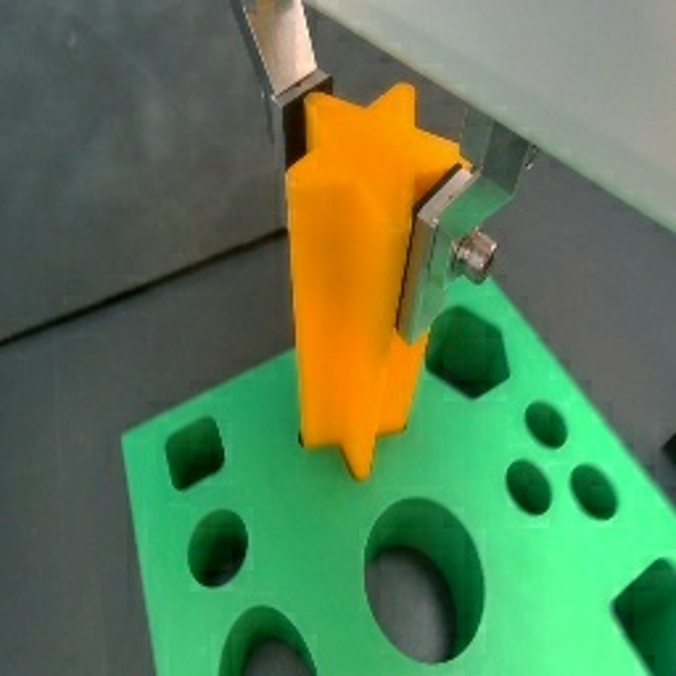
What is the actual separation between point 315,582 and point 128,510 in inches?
5.06

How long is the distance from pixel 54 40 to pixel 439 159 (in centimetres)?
30.6

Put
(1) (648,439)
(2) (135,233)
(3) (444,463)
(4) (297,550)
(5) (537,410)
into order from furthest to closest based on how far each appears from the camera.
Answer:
(2) (135,233)
(1) (648,439)
(5) (537,410)
(3) (444,463)
(4) (297,550)

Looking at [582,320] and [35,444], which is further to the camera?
[582,320]

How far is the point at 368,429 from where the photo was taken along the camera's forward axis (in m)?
0.173

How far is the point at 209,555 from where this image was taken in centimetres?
20.7

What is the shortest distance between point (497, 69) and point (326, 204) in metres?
0.058

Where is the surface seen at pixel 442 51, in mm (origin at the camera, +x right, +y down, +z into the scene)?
(22, -42, 79)

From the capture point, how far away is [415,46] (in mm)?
82

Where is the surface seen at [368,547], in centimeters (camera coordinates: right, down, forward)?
(1.8, 7.3, 19.5)

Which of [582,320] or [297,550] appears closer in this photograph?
[297,550]

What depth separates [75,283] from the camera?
304 mm

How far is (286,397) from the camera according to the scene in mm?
223

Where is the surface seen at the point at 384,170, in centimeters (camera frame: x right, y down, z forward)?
(1.5, -3.6, 11.6)

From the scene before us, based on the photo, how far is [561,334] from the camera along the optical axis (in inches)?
12.33

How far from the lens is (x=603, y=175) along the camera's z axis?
68 millimetres

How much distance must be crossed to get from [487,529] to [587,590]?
44mm

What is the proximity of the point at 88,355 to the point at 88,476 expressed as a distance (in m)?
0.075

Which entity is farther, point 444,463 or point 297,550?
point 444,463

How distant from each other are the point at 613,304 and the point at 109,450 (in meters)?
0.380

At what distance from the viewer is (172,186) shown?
12.57 inches

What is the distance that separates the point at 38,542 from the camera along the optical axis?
230 mm

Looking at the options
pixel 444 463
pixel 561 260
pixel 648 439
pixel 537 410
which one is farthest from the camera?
pixel 561 260
